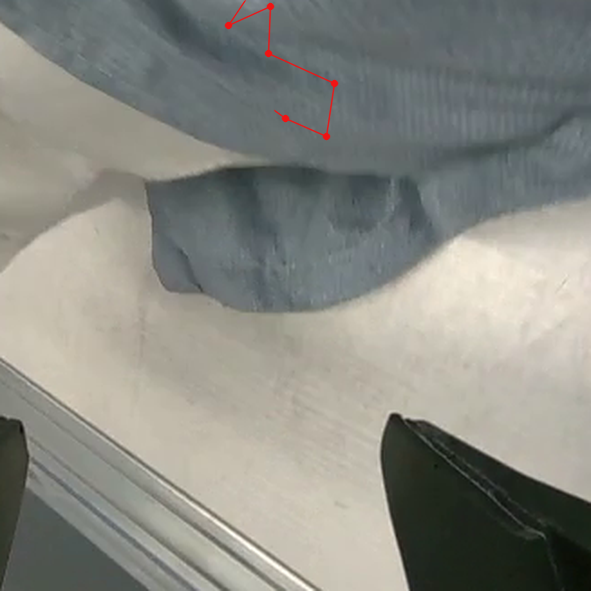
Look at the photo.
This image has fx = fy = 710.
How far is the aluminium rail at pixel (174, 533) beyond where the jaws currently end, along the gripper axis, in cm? About 11 cm
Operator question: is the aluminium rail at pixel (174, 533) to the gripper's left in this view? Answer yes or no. Yes
